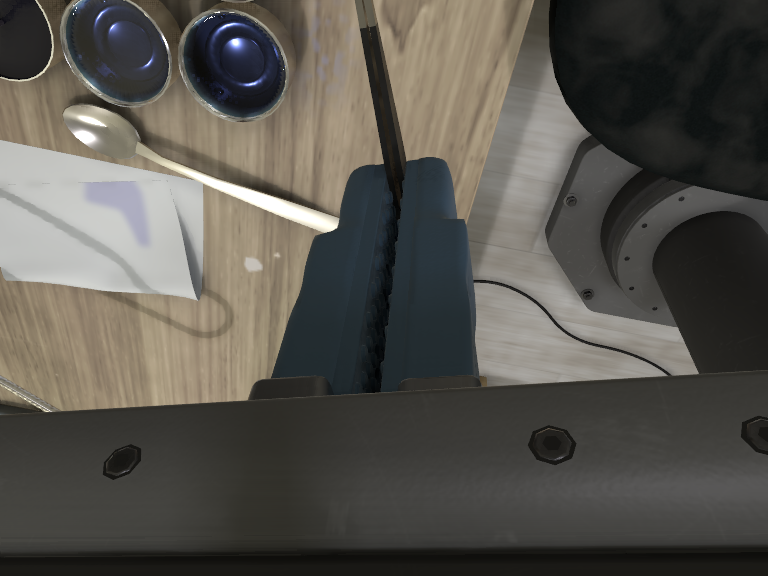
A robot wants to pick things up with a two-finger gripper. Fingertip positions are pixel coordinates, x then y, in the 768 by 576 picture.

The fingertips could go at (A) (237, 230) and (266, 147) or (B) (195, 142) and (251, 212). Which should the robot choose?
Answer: A

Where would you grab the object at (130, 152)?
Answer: [[184, 192], [203, 137]]

